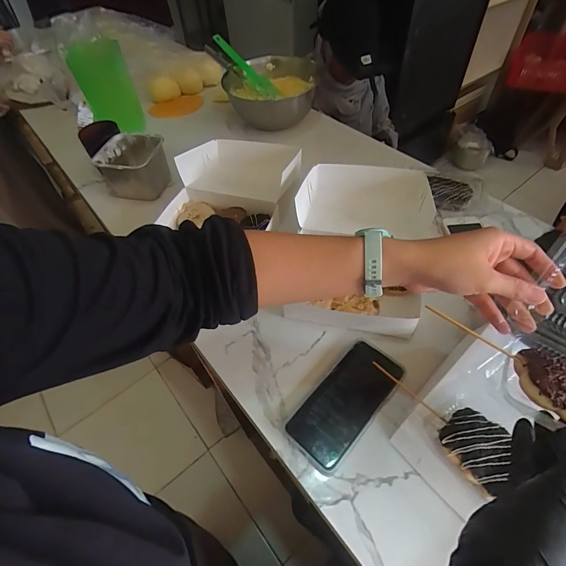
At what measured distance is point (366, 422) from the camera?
16.34 inches

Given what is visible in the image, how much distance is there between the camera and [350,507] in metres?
0.372

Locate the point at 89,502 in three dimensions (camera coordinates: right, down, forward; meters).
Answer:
(-0.098, 0.111, 0.173)

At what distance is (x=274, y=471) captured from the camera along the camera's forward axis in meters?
1.104

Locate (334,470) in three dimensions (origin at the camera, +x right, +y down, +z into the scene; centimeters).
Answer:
(6.0, 21.6, 39.2)

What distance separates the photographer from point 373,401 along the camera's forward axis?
0.425m

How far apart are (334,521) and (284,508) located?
33.47 inches

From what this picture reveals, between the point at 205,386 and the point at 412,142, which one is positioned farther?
the point at 412,142

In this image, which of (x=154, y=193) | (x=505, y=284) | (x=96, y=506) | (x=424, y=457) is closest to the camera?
(x=96, y=506)

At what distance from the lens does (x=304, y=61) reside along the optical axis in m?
0.840

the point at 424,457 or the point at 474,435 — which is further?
the point at 424,457

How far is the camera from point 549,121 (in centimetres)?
183.0

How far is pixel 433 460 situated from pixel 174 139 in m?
1.021

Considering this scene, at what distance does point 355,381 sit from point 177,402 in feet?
3.167

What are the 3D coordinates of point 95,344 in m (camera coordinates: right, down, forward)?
(-0.145, 0.048, 0.262)

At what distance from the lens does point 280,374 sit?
471 millimetres

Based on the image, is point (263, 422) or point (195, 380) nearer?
point (263, 422)

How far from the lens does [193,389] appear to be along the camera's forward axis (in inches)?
48.32

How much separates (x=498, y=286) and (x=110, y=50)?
36.02 inches

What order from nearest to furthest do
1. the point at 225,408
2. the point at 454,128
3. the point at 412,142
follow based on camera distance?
the point at 225,408 → the point at 412,142 → the point at 454,128

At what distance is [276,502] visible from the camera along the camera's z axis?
43.10 inches

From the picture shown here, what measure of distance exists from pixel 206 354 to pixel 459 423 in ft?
1.082

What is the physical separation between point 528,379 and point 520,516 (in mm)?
111
